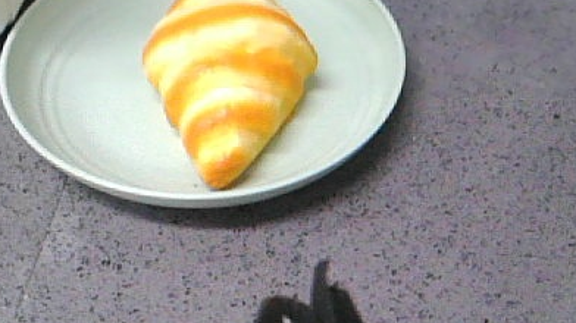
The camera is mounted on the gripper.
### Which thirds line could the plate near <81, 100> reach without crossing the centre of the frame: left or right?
left

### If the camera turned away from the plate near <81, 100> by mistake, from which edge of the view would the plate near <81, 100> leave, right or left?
left

